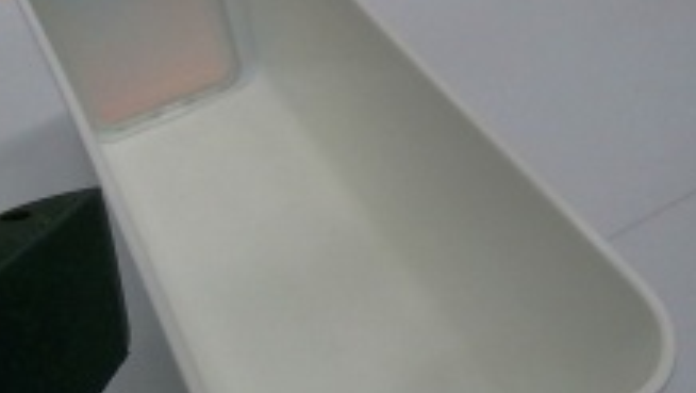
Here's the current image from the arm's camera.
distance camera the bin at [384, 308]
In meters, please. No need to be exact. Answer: That's 0.26 meters.
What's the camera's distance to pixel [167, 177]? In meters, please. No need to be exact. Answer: 0.31 meters, roughly.
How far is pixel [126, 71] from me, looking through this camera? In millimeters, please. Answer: Approximately 321 millimeters.
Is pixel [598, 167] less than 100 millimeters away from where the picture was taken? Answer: No.
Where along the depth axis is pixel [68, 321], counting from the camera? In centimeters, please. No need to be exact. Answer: Its depth is about 8 centimeters.
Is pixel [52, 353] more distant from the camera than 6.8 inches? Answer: No.
